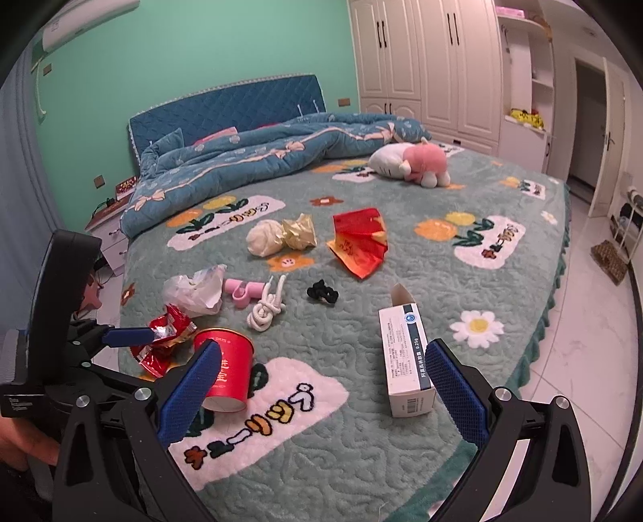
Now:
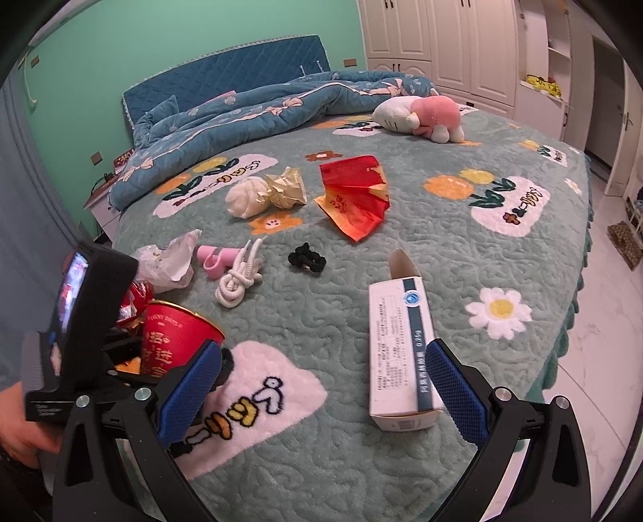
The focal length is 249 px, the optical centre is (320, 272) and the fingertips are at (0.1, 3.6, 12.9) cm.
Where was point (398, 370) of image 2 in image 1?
[404, 364]
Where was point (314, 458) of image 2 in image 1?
[343, 441]
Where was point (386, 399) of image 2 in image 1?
[398, 383]
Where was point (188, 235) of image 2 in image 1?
[217, 268]
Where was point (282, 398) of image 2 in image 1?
[313, 398]
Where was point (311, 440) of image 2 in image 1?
[339, 428]
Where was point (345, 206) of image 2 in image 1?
[351, 249]
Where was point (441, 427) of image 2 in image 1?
[437, 412]
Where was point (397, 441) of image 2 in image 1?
[405, 423]
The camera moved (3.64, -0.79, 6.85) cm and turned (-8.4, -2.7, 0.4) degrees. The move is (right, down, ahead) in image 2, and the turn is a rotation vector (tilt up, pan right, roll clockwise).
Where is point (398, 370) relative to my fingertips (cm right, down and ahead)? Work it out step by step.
Same point in image 1: (404, 364)
Lens distortion: small
With the camera's turn undone = (404, 364) rotated by (8.4, 2.7, -0.4) degrees = (414, 325)
Disparity in y = 325 - 370 = -45 px
Pixels from centre = 325 - 272 = 53 px
Depth = (focal length * move down - pixels from centre * move ahead) / disparity = (249 * (-0.79) - 53 * 6.85) / (-45) = (-196.71 - 363.05) / (-45) = -559.76 / (-45) = 12.4 cm
Right of the camera: about 4.3 cm
Down from the camera: about 5.4 cm
From the fingertips = (right, down, depth) - fingertips = (4.3, 5.4, 12.4) - (0.1, 3.6, 12.9) = (4.2, 1.8, -0.5) cm
Between the fingers? maybe
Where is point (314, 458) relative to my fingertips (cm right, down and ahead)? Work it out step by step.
Same point in image 1: (343, 441)
Lens distortion: too large to triangulate
Depth by eye: about 14.5 cm
Right of the camera: about -0.5 cm
Down from the camera: about 13.7 cm
From the fingertips = (right, down, depth) - fingertips = (-0.5, 13.7, 14.5) - (0.1, 3.6, 12.9) = (-0.6, 10.1, 1.6) cm
Between the fingers? no
